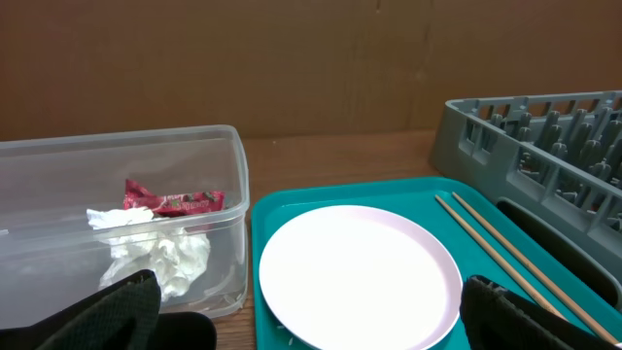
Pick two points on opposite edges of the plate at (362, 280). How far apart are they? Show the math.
Physical size ~ 18.3 cm
Opposite edges: (259, 277), (461, 277)
Size in the image = 461 - 259 = 202 px
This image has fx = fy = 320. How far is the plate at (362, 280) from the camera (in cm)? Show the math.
Depth = focal length * physical size / size in the image = 320 * 18.3 / 202 = 29.0 cm
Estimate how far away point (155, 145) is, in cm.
36.3
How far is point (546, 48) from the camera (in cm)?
61.8
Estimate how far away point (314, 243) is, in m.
0.34
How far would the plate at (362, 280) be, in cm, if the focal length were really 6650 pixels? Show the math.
Depth = focal length * physical size / size in the image = 6650 * 18.3 / 202 = 602.5 cm
